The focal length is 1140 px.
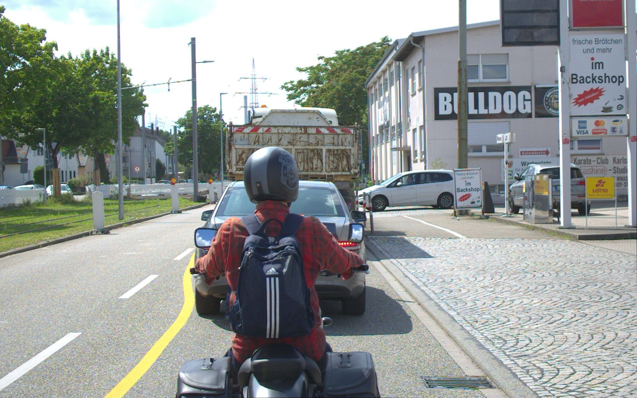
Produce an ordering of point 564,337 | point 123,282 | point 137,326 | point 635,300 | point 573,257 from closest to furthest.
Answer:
point 564,337 → point 137,326 → point 635,300 → point 123,282 → point 573,257

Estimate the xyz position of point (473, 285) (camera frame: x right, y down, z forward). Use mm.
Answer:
(2101, 1196, 15153)

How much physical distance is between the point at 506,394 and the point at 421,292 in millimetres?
6701

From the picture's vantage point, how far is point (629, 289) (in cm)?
1404

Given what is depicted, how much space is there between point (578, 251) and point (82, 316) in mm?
10880

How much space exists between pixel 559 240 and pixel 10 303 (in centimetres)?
1279

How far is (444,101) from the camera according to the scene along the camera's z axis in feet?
162

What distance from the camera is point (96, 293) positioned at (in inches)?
587

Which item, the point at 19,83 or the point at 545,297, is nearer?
the point at 545,297

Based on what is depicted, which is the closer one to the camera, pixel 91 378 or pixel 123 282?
pixel 91 378

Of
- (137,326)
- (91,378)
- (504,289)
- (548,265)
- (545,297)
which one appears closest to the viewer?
(91,378)

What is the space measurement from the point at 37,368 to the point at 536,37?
727 inches

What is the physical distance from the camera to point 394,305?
44.2 ft

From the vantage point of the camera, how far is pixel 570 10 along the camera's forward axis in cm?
2539

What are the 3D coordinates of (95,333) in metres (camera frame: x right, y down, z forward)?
(-2.17, 1.35, 11.14)

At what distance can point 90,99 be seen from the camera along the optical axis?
73027mm

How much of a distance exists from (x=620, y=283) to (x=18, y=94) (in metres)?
47.6

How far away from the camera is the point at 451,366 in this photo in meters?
9.24

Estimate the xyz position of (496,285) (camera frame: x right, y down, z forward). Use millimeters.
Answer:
(2369, 1184, 14936)

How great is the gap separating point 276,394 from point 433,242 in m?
19.8

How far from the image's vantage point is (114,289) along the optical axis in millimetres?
15268

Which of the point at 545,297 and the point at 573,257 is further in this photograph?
the point at 573,257

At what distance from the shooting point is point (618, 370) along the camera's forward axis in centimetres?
874
